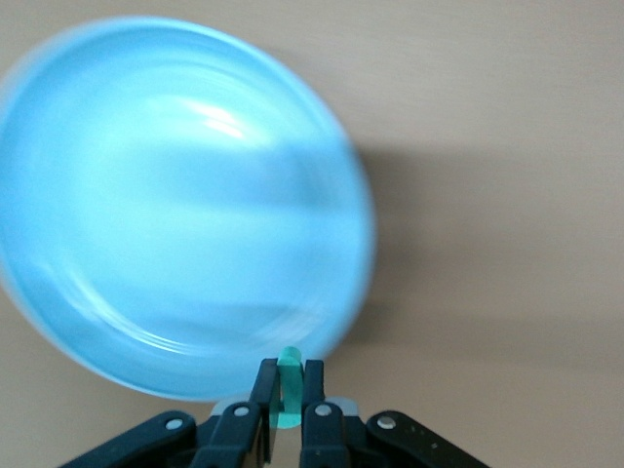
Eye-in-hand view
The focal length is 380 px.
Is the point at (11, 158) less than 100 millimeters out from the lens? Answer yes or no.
no
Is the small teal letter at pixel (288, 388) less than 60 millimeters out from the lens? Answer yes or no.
no
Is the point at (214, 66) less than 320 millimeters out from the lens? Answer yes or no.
yes
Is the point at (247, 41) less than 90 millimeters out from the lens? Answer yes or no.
no
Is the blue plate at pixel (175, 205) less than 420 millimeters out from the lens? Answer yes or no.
yes
